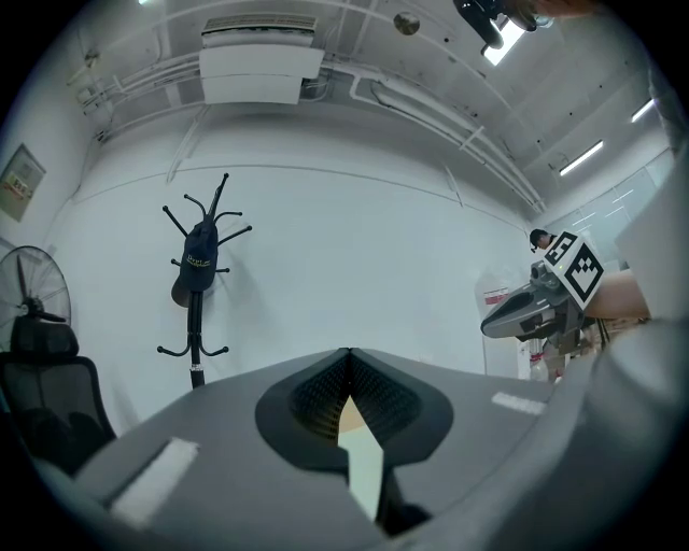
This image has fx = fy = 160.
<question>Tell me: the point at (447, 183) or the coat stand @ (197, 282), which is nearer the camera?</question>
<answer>The coat stand @ (197, 282).</answer>
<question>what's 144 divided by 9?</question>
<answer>144 divided by 9 is 16.</answer>
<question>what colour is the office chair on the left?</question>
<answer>Black</answer>
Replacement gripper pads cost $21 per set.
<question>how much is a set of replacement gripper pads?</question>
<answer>$21</answer>
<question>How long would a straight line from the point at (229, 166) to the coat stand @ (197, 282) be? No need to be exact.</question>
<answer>89 centimetres.</answer>
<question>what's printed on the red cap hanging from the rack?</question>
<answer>The cap is dark blue, not red; the lettering is too blurry to read.</answer>
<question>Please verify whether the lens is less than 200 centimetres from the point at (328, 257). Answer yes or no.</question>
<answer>Yes.</answer>
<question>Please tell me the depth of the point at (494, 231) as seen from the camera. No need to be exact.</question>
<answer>160 centimetres.</answer>
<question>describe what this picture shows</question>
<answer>A fisheye view past dark gripper fingers shows a white-walled room with a coat rack and cap, a chair and fan on the left, and a second hand-held gripper with a black-and-white marker on the right.</answer>
